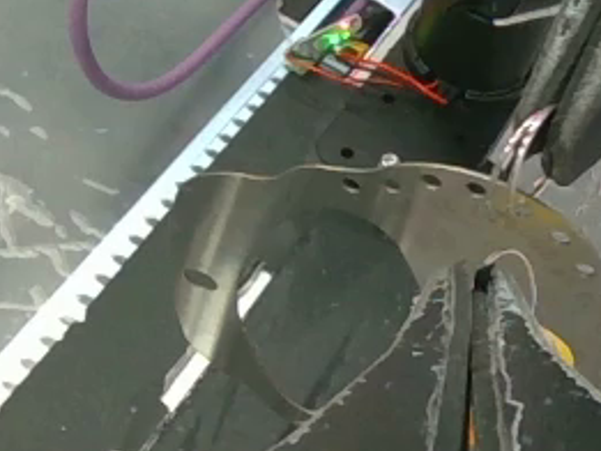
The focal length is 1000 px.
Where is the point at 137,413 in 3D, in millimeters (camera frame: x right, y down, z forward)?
(-59, 71, 398)

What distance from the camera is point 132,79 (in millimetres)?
481

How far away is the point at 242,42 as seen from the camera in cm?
50.0

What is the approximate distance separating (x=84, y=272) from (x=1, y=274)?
3.1 centimetres

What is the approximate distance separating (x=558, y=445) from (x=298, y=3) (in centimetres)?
45.7

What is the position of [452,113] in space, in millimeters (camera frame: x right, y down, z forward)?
(75, -55, 481)

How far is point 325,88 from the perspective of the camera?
48.7cm

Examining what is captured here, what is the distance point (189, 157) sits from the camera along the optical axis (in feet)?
1.515

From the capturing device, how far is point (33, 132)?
1.510ft

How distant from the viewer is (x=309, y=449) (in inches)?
3.24

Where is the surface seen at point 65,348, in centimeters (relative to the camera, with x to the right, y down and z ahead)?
(-8.7, 4.7, 40.9)

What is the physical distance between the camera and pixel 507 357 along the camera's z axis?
0.103 metres

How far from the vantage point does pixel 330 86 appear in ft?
1.598

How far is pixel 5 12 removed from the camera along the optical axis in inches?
19.42
